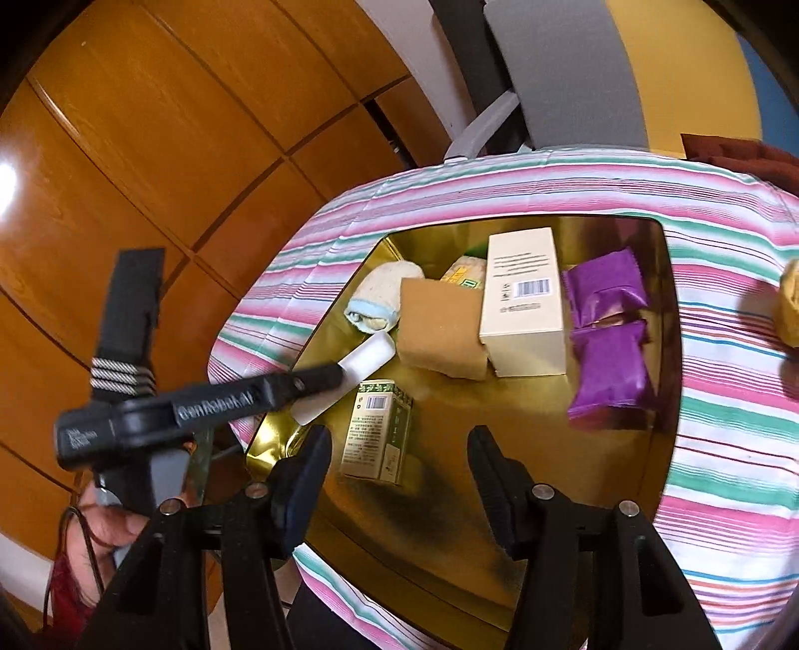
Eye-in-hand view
From the camera's view, to reach the rolled towel at (377,300), which way must the cream box at (525,310) travel horizontally?
Left
The cream box at (525,310) doesn't move. Which way, right or left, does the green box at (375,433) need to travel in the image to reach it?
Right
For the gold tray at (450,510) to reach the brown sponge, which vertical direction in the image does it need to move?
Up
